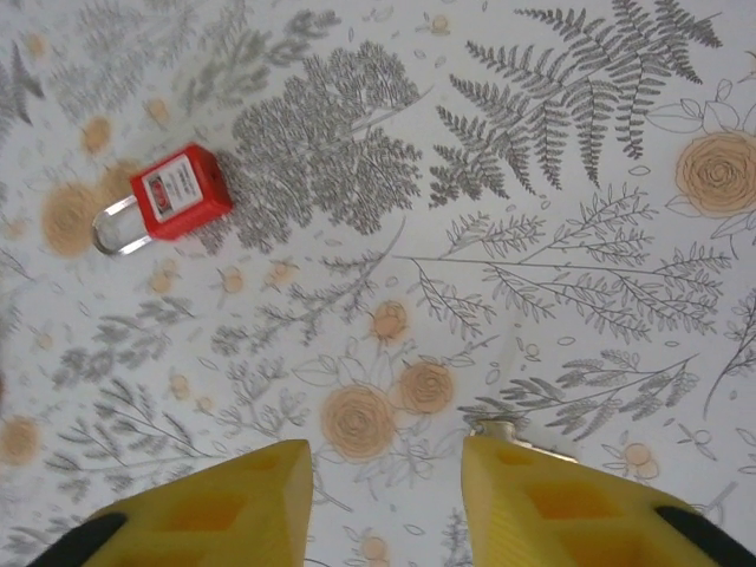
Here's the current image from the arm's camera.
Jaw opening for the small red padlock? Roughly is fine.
4 cm
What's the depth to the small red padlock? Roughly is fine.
25 cm
